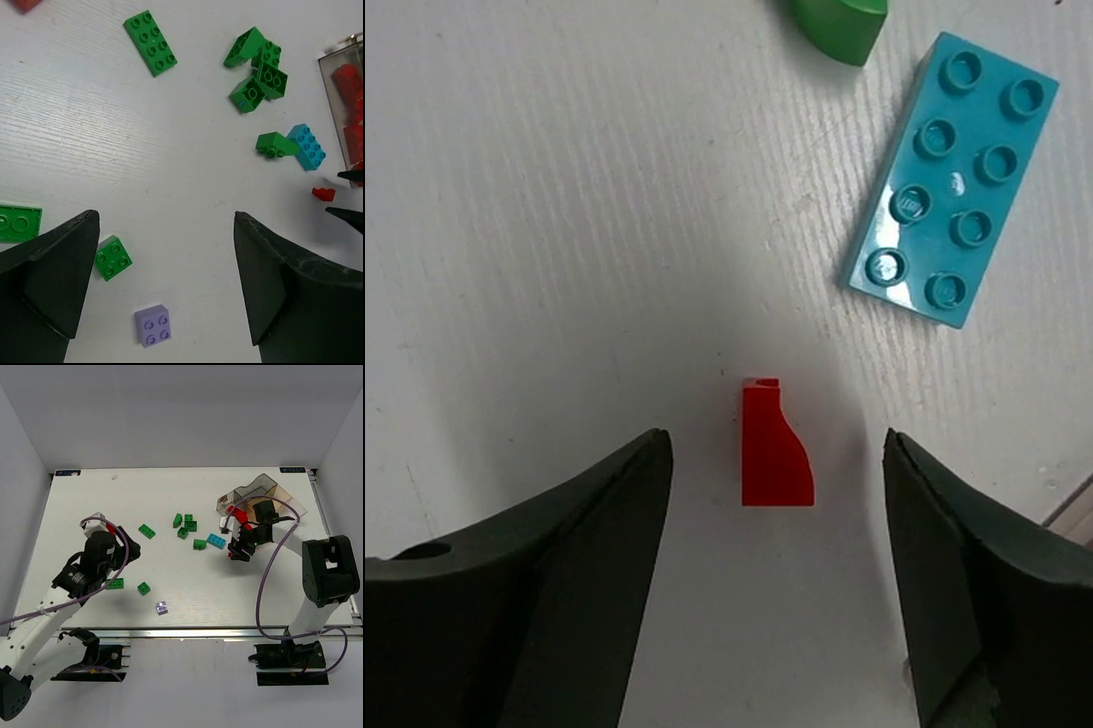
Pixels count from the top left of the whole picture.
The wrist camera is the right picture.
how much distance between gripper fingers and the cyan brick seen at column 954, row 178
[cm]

approx. 7.8 centimetres

